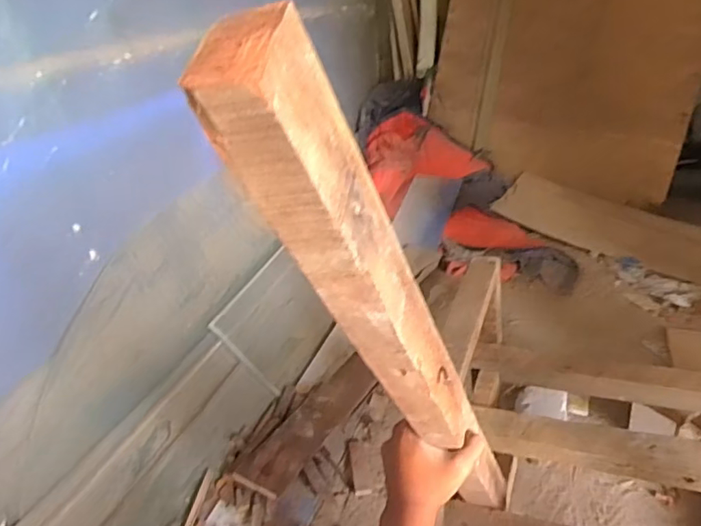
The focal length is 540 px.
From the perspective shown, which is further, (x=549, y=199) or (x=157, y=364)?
(x=549, y=199)

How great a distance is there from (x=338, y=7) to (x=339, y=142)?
2238 millimetres

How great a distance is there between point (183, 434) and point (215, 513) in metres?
0.19

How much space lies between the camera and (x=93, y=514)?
3.432 ft

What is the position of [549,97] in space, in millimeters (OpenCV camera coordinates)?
(878, -730, 2347)

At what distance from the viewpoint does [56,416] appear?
106.8 cm

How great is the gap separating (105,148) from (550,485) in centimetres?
120.8

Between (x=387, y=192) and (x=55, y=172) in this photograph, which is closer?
(x=55, y=172)

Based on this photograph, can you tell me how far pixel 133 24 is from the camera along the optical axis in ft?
3.96

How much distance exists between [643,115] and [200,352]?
1.93 metres

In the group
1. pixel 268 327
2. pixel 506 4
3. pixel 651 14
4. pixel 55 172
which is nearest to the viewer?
pixel 55 172

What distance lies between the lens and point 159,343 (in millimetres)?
1326

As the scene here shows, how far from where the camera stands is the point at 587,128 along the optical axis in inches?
90.26

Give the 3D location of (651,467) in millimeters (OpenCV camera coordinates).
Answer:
(428, 290, 754)

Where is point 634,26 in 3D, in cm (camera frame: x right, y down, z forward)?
(111.8, -93.2, 208.8)

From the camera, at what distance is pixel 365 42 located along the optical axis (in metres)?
2.50

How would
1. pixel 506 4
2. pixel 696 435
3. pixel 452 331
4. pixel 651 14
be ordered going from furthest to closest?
pixel 506 4
pixel 651 14
pixel 696 435
pixel 452 331

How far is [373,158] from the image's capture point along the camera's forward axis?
2.47 m

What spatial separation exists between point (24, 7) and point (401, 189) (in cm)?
153.1

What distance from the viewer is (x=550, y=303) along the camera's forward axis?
5.834 feet

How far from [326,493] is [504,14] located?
6.914 ft

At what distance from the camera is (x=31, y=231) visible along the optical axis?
3.445 ft

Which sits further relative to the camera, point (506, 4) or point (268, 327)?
point (506, 4)
